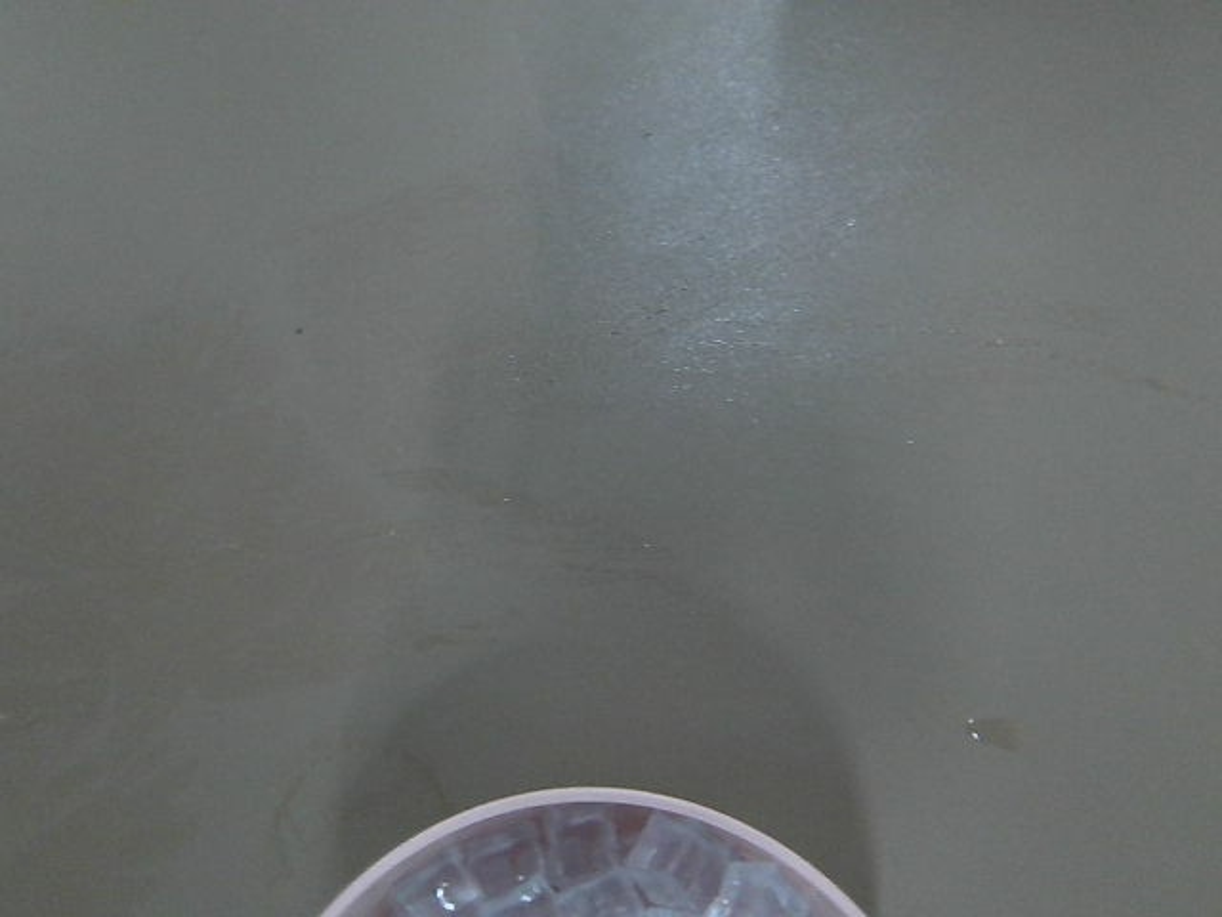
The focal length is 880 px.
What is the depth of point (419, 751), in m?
0.34
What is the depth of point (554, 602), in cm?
35.1
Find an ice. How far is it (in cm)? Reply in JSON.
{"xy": [673, 849], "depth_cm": 27.5}
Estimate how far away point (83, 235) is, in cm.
38.9
